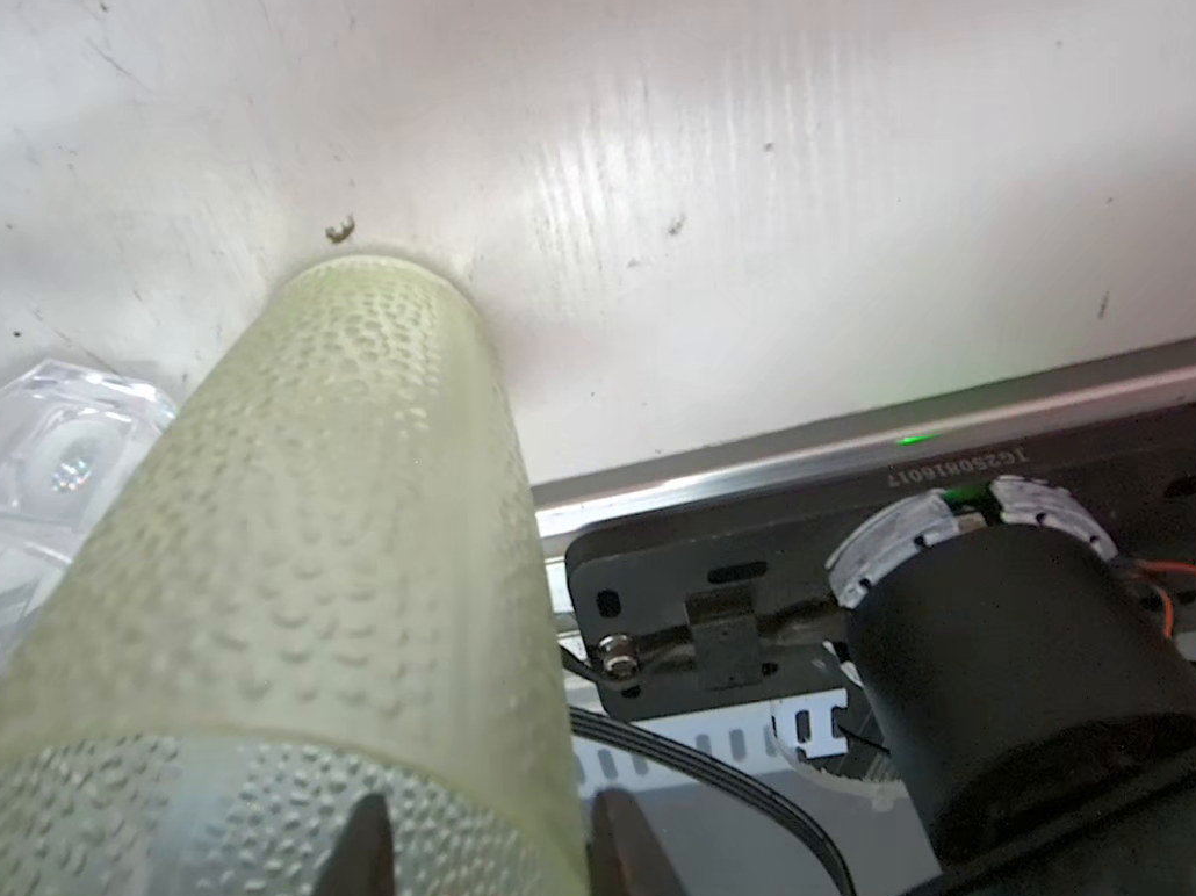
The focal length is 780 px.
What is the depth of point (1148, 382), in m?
0.189
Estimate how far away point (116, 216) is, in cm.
16.9
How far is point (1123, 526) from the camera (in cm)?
19.6
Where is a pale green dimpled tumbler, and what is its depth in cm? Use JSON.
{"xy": [288, 645], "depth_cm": 8.1}
